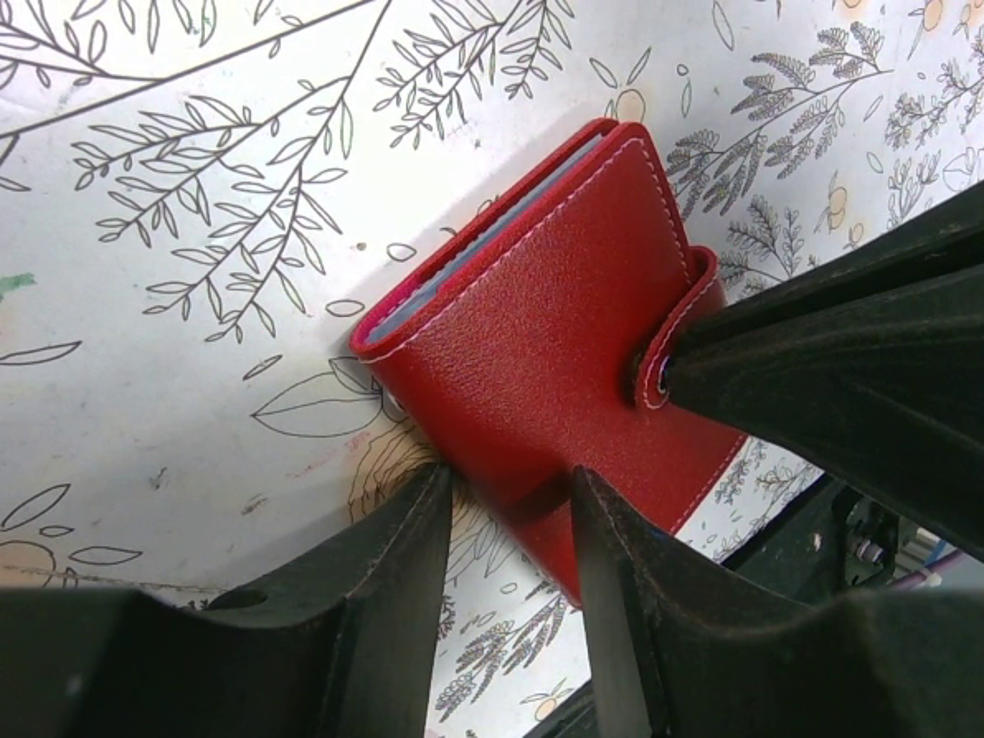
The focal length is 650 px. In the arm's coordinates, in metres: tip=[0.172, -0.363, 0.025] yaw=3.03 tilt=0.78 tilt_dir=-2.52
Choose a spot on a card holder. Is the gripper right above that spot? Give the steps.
Card holder: pixel (522, 345)
Spot straight below the gripper: (508, 480)
Offset right in the image ≈ -0.001 m
Offset up in the image ≈ 0.034 m
Image right, in the arm's axes = (cos(yaw), sin(yaw)) = (cos(3.03), sin(3.03)) = (-0.994, 0.111)
Image up, in the arm's axes = (-sin(yaw), cos(yaw)) = (-0.111, -0.994)
Move = offset right * image right + offset up * image up = -0.001 * (-0.994, 0.111) + 0.034 * (-0.111, -0.994) = (-0.003, -0.034) m
Target = tip + move = (0.172, -0.363) + (-0.003, -0.034) = (0.169, -0.397) m
Distance to move = sqrt((-0.003)^2 + (-0.034)^2) = 0.034 m
Lined up (within 0.02 m)? 0.034 >= 0.02, so no
